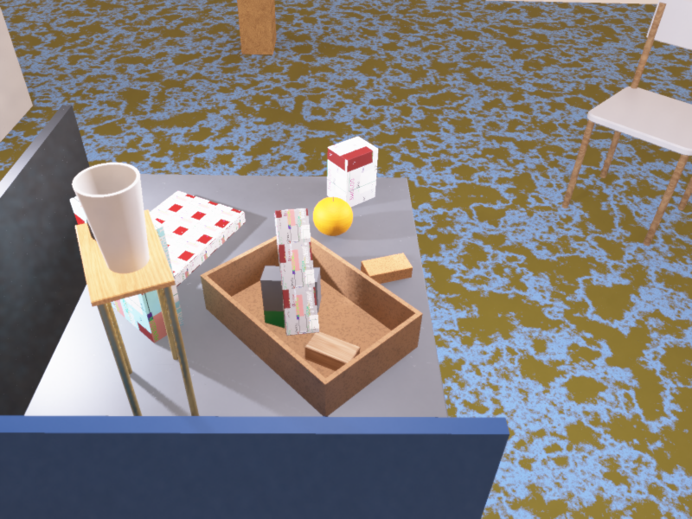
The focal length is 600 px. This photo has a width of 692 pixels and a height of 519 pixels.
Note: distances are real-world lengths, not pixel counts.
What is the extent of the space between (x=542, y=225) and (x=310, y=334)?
75.01 inches

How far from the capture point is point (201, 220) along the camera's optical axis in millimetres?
1164

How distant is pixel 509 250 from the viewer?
8.110 ft

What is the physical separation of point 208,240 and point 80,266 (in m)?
0.37

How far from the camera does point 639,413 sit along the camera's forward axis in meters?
1.86

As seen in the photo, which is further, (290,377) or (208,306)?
(208,306)

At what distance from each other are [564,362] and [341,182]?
1196 mm

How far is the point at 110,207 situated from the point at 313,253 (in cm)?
48.4

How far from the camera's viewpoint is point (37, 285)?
1.10 m

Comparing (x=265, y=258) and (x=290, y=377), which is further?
(x=265, y=258)

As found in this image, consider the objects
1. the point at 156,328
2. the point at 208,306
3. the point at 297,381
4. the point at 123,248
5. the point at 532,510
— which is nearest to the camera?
the point at 123,248

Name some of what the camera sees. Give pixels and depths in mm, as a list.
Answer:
- block (329, 351): 901 mm
- cup (115, 214): 614 mm
- box (387, 268): 1066 mm

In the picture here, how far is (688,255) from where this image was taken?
247.5cm

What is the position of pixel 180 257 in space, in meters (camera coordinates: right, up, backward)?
(-0.298, 0.004, -1.075)

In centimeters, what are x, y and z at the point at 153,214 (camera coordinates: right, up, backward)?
(-37.9, 8.9, -117.6)

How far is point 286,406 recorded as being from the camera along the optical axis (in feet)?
2.83

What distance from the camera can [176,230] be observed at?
1136mm

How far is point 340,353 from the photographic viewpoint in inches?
35.37
